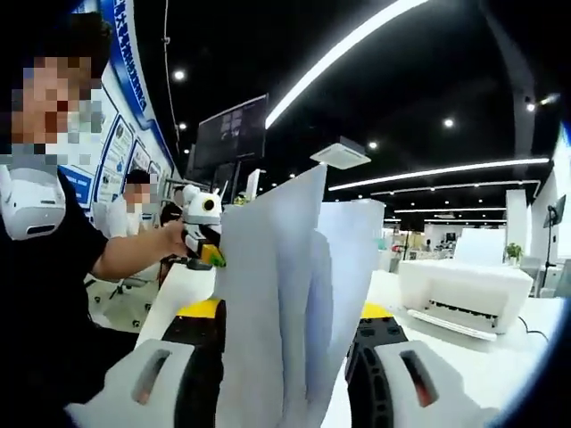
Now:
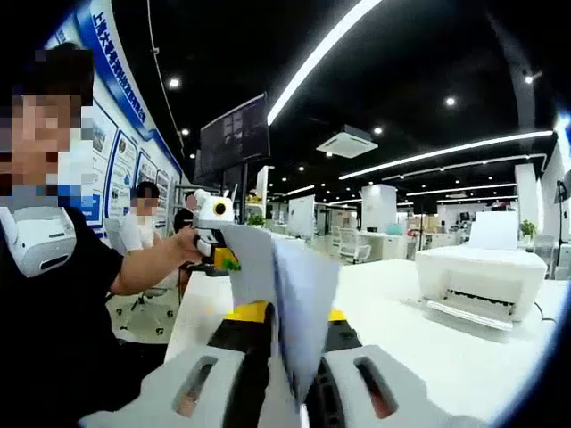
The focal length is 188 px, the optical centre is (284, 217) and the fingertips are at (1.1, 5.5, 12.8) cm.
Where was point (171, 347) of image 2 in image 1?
[141, 337]
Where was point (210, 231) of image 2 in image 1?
[197, 227]
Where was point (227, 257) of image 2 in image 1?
[213, 254]
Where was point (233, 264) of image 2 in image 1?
[218, 261]
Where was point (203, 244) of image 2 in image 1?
[191, 240]
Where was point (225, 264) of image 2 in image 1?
[211, 260]
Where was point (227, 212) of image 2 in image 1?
[215, 209]
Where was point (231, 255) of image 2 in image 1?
[217, 252]
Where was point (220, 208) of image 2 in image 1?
[209, 204]
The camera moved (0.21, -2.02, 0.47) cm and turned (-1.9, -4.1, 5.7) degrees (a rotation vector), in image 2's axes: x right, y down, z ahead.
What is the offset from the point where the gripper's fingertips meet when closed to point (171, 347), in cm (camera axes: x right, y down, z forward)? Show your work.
Match in image 1: (141, 337)
Lens distortion: too large to triangulate
Depth by eye ~ 21.2 cm
Right of the camera ~ -18.6 cm
Down from the camera ~ 21.6 cm
Offset = (right, down, depth) - fingertips = (-18.6, 21.6, 21.2) - (1.1, 5.5, 12.8) = (-19.7, 16.1, 8.4) cm
Between the fingers? no
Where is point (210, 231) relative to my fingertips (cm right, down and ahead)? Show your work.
Match in image 1: (197, 227)
Lens distortion: small
Corrected for the turn = (197, 227) rotated by (1.9, 4.1, -5.7) degrees = (214, 228)
Disparity in x = 214 - 210 = 4 px, too small to triangulate
Depth by eye ~ 31.2 cm
Right of the camera ~ -13.1 cm
Down from the camera ~ 2.5 cm
Offset = (right, down, depth) - fingertips = (-13.1, 2.5, 31.2) - (1.1, 5.5, 12.8) = (-14.2, -3.0, 18.4) cm
Between the fingers? no
